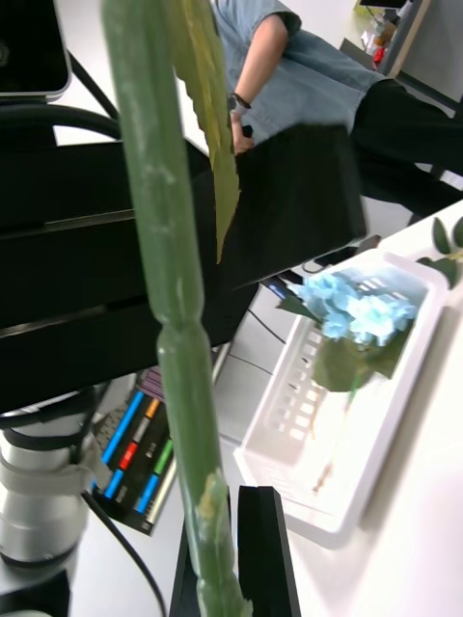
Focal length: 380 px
farther target (the blue flower near 357,309, the surface at 98,568): the surface at 98,568
3D dist the surface at 284,329 to the blue flower near 357,309: 1.72 meters
the surface at 350,24 / the surface at 382,160 distance: 1.44 meters
measured distance the surface at 102,579 to the surface at 329,562: 2.17 meters
3D distance between the surface at 302,68 and the surface at 98,568: 2.58 meters
the surface at 102,579 depth (from camera): 2.10 meters
